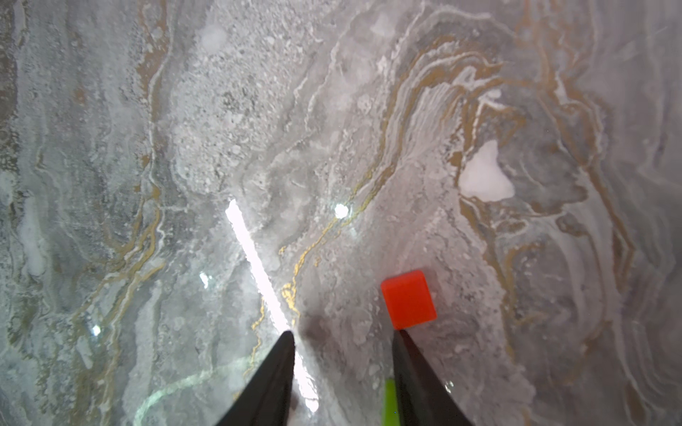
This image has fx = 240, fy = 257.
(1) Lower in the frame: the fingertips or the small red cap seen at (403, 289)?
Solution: the fingertips
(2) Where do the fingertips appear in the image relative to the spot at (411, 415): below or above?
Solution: above
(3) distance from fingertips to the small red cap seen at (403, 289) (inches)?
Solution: 1.3 in
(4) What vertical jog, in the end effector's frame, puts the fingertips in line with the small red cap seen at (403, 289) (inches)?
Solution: up by 0.8 in
